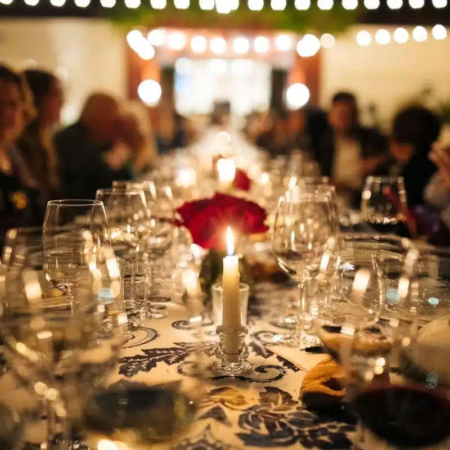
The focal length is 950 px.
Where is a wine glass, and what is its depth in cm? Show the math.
Position in the image: (301, 249)
Edge pixels: (296, 343), (306, 189)
Size in pixels = √((306 − 296)² + (343 − 189)²) = 154 px
Actual size ≈ 20.9 cm
Depth = focal length × actual size ÷ size in pixels = 950 × 20.9 ÷ 154 = 128.9 cm
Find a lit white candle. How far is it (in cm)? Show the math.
Position in the image: (230, 297)
Edge pixels: (228, 226), (236, 361)
Size in pixels = √((236 − 228)² + (361 − 226)²) = 135 px
Actual size ≈ 16.1 cm
Depth = focal length × actual size ÷ size in pixels = 950 × 16.1 ÷ 135 = 113.3 cm
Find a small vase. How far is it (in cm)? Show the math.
Position in the image: (217, 270)
Edge pixels: (200, 271), (251, 272)
Size in pixels = √((251 − 200)² + (272 − 271)²) = 51 px
Actual size ≈ 7.4 cm
Depth = focal length × actual size ÷ size in pixels = 950 × 7.4 ÷ 51 = 137.8 cm
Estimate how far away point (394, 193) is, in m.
1.781
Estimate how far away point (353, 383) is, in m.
0.911
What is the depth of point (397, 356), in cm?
96.4
